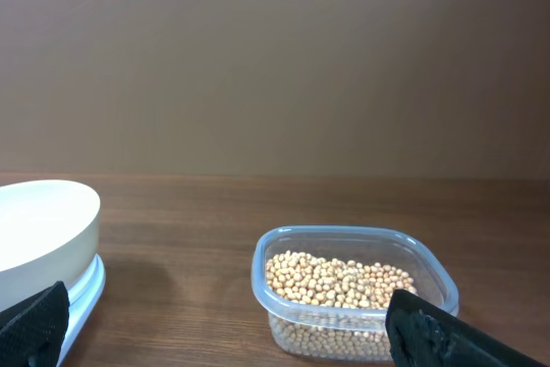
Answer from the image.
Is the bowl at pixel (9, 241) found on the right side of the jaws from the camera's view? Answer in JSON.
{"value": false}
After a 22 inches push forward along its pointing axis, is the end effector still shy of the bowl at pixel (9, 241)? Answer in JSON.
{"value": false}
